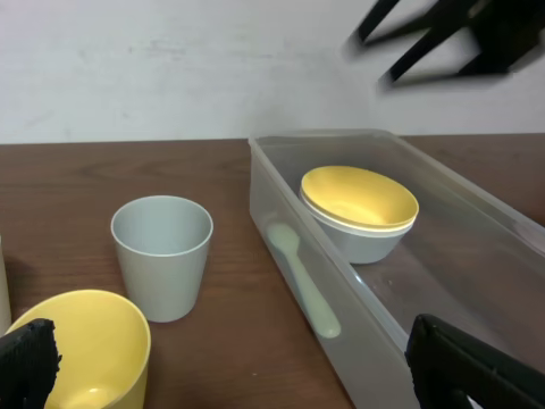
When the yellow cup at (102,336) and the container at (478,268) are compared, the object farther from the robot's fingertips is the container.
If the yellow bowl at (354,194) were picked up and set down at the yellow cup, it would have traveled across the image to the left.
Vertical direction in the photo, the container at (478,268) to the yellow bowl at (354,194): up.
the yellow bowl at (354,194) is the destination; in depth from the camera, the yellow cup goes farther
